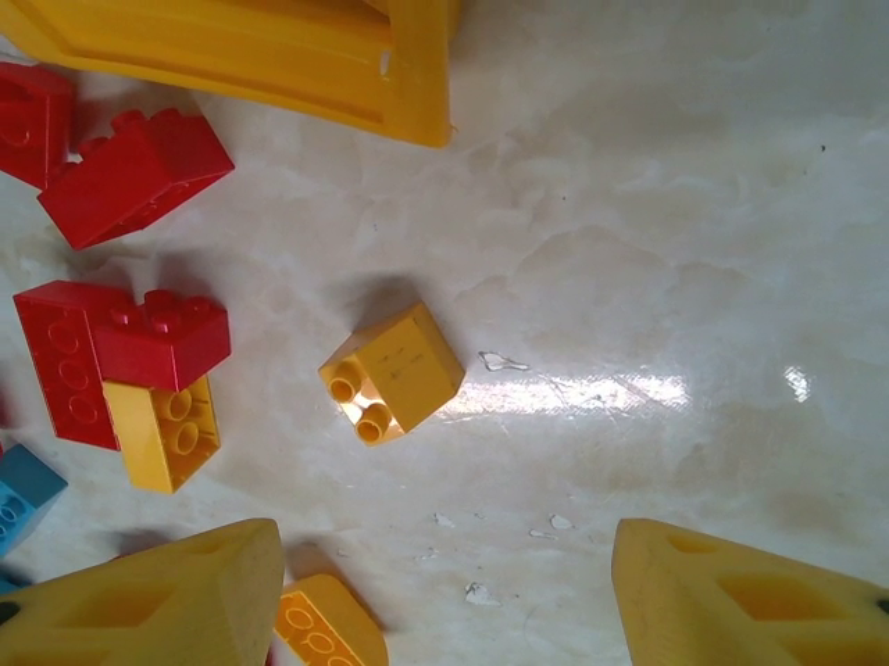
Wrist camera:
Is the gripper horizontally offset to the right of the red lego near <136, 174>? yep
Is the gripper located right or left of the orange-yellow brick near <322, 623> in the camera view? right
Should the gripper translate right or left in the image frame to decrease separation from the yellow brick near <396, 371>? left
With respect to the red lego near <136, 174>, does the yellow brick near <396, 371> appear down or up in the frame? down
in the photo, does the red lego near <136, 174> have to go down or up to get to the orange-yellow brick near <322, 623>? down
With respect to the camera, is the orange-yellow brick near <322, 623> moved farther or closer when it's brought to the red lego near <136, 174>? closer
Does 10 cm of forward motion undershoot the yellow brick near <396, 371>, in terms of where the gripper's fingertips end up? nope
